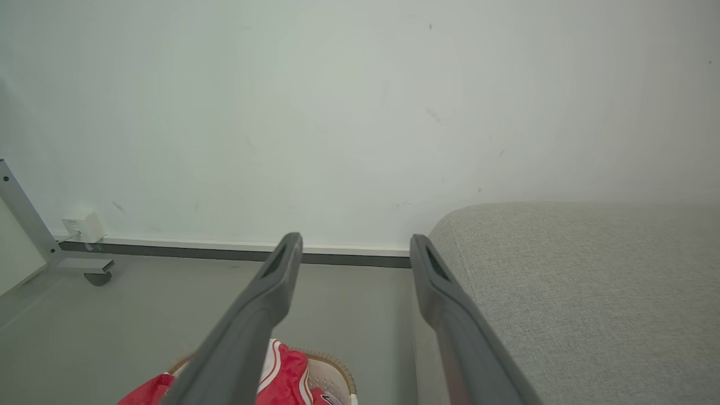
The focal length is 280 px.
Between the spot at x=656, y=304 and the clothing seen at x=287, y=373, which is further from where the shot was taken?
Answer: The clothing seen at x=287, y=373
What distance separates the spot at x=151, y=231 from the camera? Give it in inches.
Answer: Approx. 33.5 inches
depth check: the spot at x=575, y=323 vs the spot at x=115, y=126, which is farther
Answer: The spot at x=115, y=126
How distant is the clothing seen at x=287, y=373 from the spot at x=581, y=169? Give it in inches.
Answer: Approx. 29.4 inches
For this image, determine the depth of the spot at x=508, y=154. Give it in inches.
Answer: Approx. 24.3 inches
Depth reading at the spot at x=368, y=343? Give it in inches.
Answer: Approx. 24.1 inches
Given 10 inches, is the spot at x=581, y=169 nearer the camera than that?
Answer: No
